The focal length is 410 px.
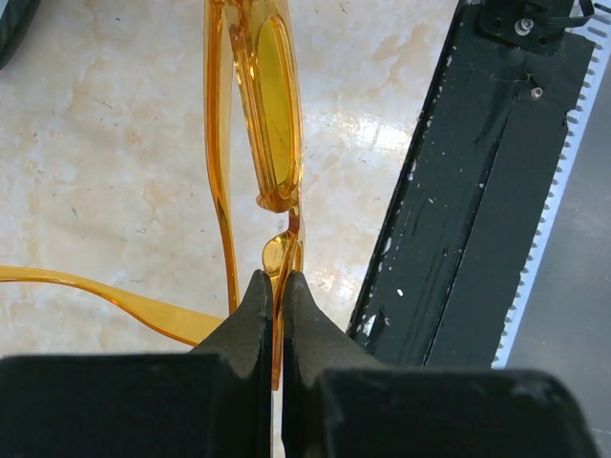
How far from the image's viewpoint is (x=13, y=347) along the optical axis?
29.9cm

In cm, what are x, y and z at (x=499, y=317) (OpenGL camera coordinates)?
(15.8, -7.2, -34.5)

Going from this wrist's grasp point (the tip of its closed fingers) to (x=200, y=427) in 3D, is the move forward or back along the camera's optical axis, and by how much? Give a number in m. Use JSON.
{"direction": "back", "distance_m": 0.119}

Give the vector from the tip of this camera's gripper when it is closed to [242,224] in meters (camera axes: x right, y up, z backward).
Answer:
(-0.041, 0.023, -0.173)

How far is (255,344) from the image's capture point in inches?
3.20

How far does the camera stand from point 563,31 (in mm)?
350

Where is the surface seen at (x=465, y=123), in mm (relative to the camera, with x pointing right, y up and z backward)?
(130, 86, -344)

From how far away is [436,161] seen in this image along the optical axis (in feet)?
1.12

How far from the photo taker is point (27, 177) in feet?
0.98

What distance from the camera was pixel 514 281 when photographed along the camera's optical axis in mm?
346

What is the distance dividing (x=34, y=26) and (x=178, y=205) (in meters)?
0.17

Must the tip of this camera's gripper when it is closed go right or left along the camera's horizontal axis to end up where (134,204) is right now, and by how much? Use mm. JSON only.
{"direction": "left", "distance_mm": 123}

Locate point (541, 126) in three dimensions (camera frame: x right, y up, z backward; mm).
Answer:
(193, 84, -348)

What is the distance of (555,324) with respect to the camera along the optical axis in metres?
0.35

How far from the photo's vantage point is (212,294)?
0.32 m

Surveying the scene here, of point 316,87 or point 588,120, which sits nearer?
point 316,87

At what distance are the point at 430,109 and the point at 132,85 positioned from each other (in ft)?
0.78

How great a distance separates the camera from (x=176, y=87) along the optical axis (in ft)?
1.03

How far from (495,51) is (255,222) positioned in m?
0.24

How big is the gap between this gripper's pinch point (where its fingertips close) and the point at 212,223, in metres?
0.18

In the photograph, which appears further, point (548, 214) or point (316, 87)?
point (548, 214)

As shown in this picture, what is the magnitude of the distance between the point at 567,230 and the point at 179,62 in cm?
34.3

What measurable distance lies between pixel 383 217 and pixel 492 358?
0.480 ft

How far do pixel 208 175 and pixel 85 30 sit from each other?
0.475 ft
